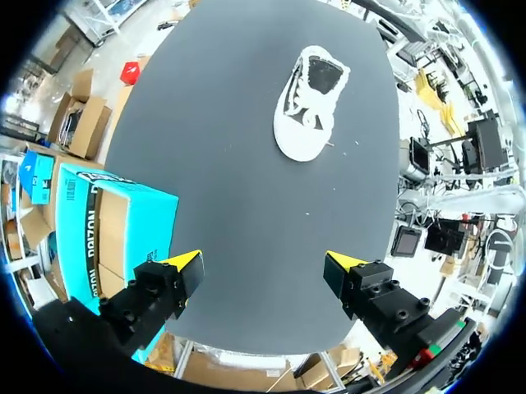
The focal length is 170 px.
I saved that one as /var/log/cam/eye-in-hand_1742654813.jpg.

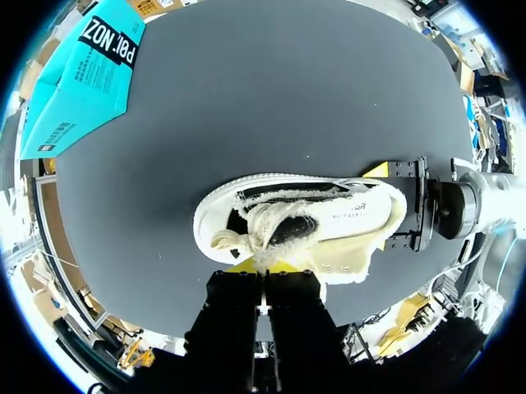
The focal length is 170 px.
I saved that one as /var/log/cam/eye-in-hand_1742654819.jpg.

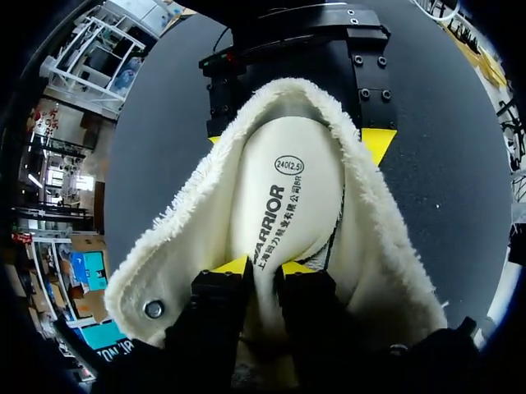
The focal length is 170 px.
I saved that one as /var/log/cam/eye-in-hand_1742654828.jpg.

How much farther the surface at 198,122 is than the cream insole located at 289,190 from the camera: 2.7 inches.
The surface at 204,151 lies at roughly 5.9 inches from the camera.
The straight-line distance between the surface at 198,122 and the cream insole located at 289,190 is 5.0 inches.
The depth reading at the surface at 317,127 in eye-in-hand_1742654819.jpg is 7.9 inches.
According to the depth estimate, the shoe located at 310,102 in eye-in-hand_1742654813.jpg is 9.2 inches from the camera.
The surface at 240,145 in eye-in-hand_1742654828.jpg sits 3.6 inches from the camera.
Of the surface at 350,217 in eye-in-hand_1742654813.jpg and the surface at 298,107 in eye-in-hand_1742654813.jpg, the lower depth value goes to the surface at 298,107 in eye-in-hand_1742654813.jpg.
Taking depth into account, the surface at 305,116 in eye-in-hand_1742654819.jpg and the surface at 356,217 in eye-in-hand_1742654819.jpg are 5.5 inches apart.
